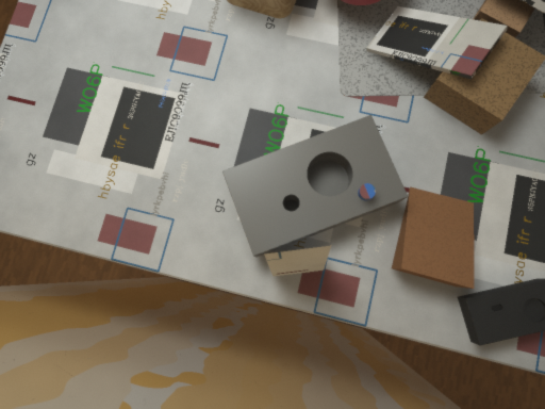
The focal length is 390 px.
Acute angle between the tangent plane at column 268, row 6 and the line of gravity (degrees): 0
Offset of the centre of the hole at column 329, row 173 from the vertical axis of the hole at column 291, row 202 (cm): 5
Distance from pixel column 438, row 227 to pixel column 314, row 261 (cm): 13
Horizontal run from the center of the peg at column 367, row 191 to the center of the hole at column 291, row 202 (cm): 7
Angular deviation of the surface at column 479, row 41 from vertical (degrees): 63
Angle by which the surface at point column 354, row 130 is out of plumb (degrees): 90
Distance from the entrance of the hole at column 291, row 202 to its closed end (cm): 3
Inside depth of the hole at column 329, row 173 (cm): 3
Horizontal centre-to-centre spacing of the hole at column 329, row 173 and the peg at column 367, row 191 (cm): 4
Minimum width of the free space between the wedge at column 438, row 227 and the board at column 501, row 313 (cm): 1
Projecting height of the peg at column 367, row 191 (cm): 1
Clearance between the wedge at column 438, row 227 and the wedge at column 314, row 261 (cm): 7
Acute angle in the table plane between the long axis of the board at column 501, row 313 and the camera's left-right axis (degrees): 13
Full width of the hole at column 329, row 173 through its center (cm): 4
